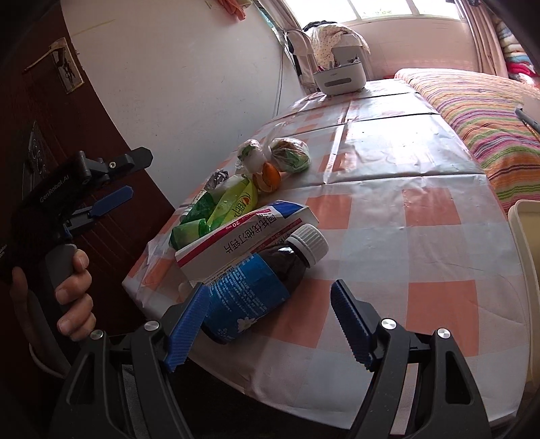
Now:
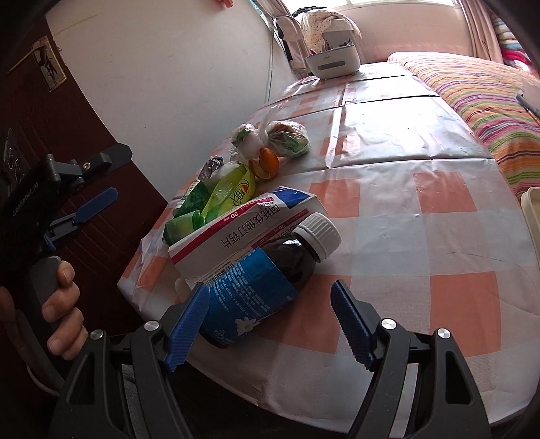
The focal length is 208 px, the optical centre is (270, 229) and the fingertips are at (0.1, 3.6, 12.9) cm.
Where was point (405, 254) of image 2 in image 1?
[387, 262]
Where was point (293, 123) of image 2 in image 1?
[295, 140]
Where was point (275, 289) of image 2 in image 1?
[271, 291]
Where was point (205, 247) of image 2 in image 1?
[209, 252]
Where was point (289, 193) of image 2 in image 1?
[285, 205]
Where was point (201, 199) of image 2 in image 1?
[207, 208]
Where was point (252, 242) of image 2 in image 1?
[252, 249]
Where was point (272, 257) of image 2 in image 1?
[268, 263]
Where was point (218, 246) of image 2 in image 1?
[220, 251]
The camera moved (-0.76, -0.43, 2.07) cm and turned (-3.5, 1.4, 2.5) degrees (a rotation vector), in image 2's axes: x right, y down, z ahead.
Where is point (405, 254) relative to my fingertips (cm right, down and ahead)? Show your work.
In image 1: (387, 262)
Lens distortion: too large to triangulate
Estimated depth ≈ 12.4 cm
Right of the camera ≈ 9.6 cm
Down from the camera ≈ 1.7 cm
From the fingertips = (right, down, depth) - fingertips = (9.6, 1.7, 12.4) - (0.1, 3.6, 12.9) = (9.5, -1.9, -0.5) cm
If I closed now, would that point be between the fingertips? no
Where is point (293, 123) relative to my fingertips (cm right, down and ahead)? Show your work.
In image 1: (295, 140)
Lens distortion: too large to triangulate
Estimated depth ≈ 27.0 cm
Right of the camera ≈ 3.3 cm
Down from the camera ≈ -15.3 cm
From the fingertips = (right, down, depth) - fingertips = (3.3, -15.3, 27.0) - (0.1, 3.6, 12.9) = (3.2, -18.9, 14.1) cm
If I closed now, would that point be between the fingertips? no
